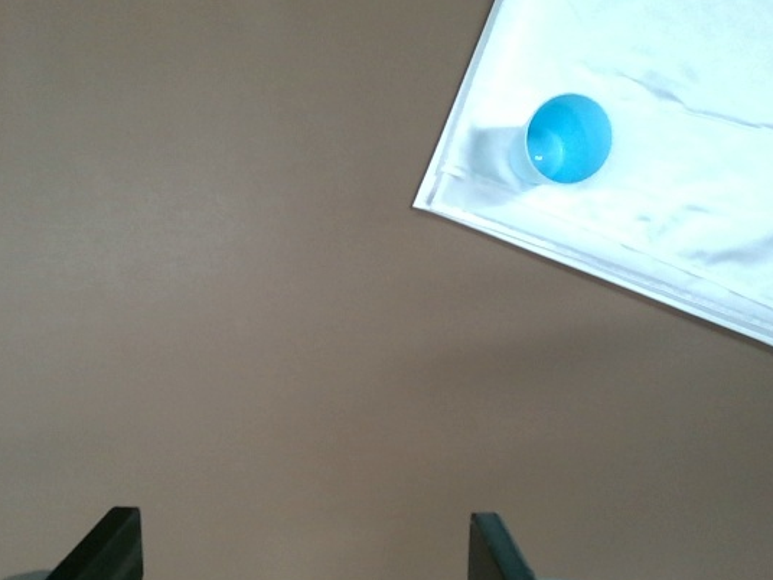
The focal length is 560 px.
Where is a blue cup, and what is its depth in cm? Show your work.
Position in the image: (563, 147)
Endpoints: (561, 95), (561, 182)
Apparent size = 182 - 95 = 87 px
True size ~ 7.9 cm
Depth = focal length * true size / apparent size = 560 * 7.9 / 87 = 50.9 cm
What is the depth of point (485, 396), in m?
0.595
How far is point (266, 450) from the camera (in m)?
0.607
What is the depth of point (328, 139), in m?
0.561
